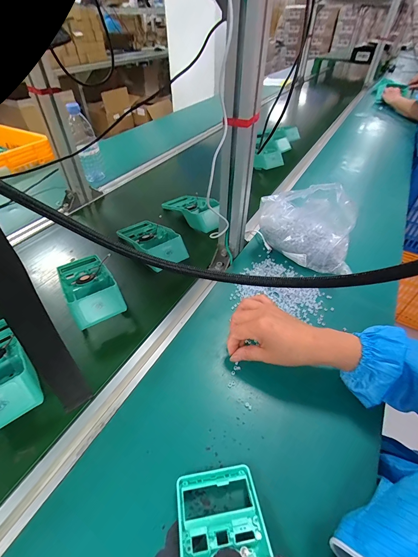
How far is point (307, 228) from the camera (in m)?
0.494
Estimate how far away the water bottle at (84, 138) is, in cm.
77.4
